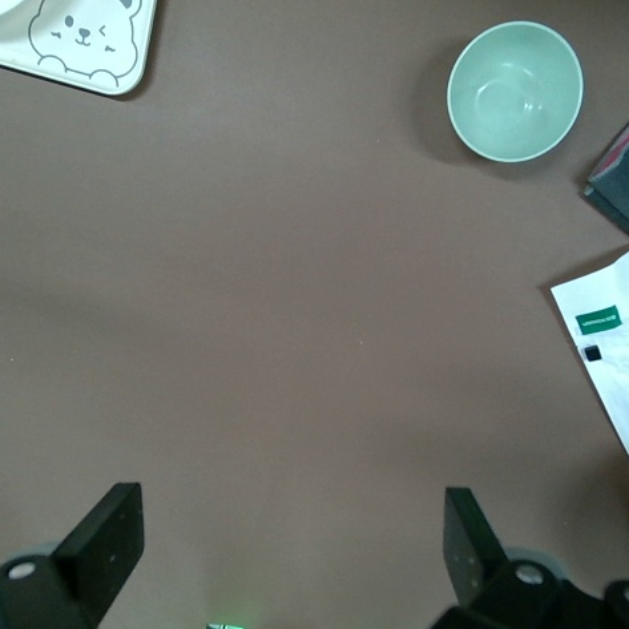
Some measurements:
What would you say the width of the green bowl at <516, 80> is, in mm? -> 119 millimeters
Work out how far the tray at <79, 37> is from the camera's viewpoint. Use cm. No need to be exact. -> 52 centimeters
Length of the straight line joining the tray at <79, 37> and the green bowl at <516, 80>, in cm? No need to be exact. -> 44 centimeters
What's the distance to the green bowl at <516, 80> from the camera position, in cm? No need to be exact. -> 49 centimeters
